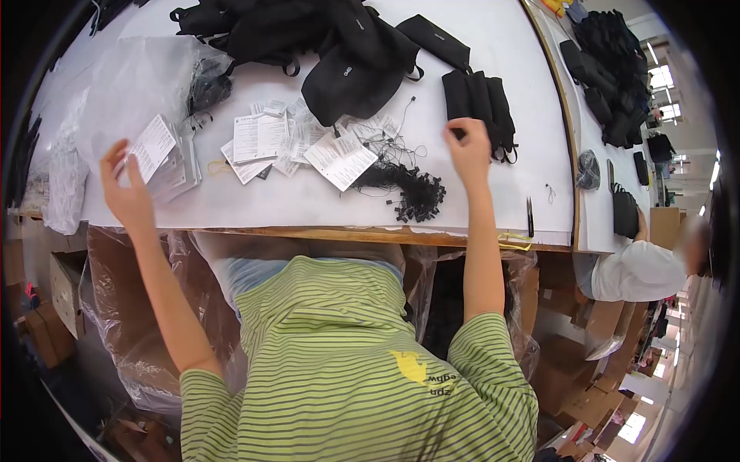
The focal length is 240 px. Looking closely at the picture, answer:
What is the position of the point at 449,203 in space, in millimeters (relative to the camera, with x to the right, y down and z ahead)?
(162, -61, 450)

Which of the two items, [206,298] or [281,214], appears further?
[206,298]

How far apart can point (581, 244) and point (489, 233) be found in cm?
52.4

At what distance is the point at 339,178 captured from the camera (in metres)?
0.391

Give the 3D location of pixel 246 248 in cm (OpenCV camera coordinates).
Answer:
(-25.7, 3.0, 45.8)

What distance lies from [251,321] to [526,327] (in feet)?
3.326

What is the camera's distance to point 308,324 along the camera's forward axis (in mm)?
315

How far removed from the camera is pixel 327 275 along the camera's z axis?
15.76 inches

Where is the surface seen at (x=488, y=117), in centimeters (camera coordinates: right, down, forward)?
(24.9, -24.2, 40.1)

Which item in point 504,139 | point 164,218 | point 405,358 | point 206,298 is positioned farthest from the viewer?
point 206,298

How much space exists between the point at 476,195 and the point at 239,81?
0.496 metres

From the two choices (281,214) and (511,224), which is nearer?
(281,214)

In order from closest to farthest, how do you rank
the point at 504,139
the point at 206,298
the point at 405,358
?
the point at 405,358 → the point at 504,139 → the point at 206,298

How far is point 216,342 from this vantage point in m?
0.644

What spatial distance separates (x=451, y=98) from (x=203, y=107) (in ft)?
1.631

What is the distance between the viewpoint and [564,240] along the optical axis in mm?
559

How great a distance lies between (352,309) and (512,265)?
33.89 inches

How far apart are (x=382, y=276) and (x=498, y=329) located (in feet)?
0.785

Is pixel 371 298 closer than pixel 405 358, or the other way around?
pixel 405 358

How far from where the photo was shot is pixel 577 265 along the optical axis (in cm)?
77.8

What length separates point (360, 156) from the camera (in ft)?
1.319

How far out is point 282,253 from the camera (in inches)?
18.84

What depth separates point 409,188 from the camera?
42.1 centimetres
